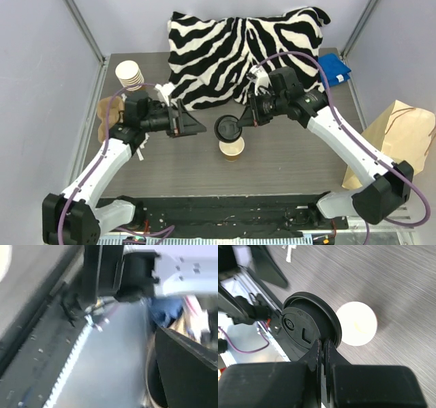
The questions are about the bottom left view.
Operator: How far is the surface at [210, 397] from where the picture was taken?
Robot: 9.9cm
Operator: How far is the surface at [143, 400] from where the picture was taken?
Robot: 94.3cm
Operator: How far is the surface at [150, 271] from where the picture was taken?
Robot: 52.6cm
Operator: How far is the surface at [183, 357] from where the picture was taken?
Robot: 11.8cm
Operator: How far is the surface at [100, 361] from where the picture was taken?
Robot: 68.6cm
